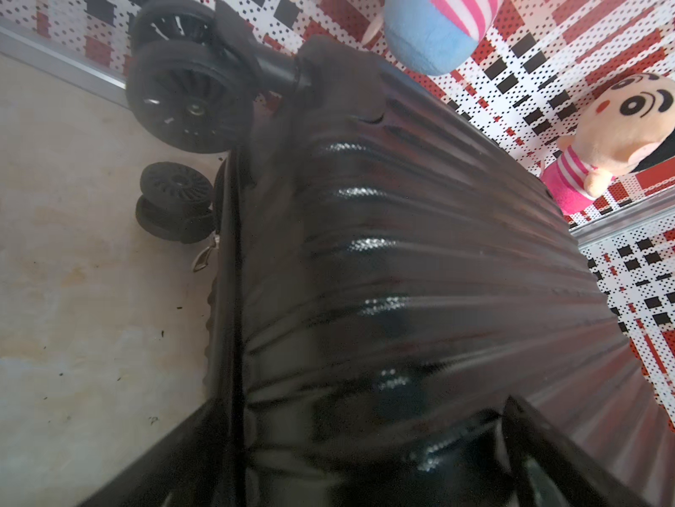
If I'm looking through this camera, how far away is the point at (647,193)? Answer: 20.2 inches, roughly.
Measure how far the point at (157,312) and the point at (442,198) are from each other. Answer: Roughly 9.1 inches in a straight line.
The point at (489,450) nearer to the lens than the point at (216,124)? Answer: yes
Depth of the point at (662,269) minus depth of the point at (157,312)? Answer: By about 10.4 inches.
